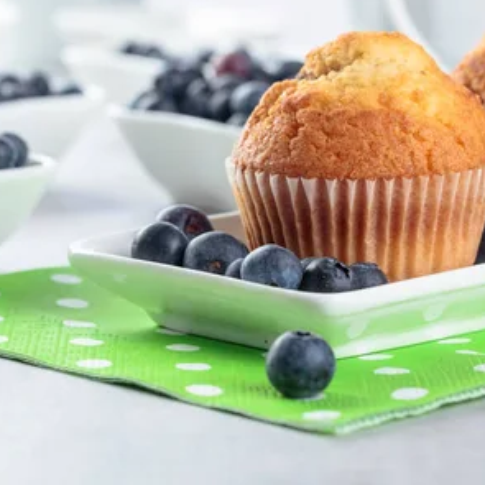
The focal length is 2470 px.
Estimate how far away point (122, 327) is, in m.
0.629
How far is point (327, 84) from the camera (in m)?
0.644
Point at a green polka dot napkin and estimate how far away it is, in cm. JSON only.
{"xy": [229, 367], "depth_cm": 59.3}
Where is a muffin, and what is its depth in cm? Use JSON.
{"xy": [370, 158], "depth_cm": 63.1}
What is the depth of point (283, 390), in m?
0.567
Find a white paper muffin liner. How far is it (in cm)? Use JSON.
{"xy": [369, 217], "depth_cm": 63.3}
